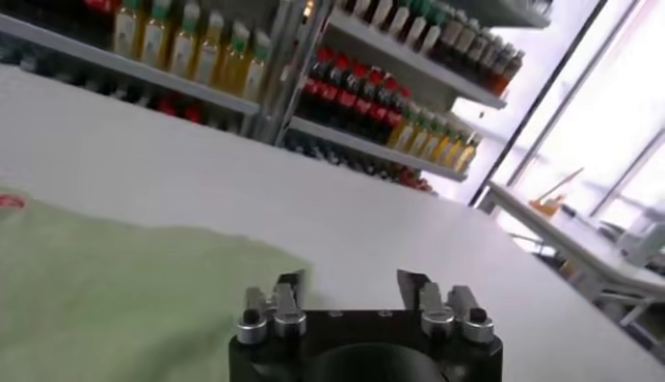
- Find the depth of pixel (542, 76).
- approx. 208.6 centimeters
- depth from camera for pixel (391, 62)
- approx. 156.9 centimeters
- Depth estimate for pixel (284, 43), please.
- approx. 103.1 centimeters
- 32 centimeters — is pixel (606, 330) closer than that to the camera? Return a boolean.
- false
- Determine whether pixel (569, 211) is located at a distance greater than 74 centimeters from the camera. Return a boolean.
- true
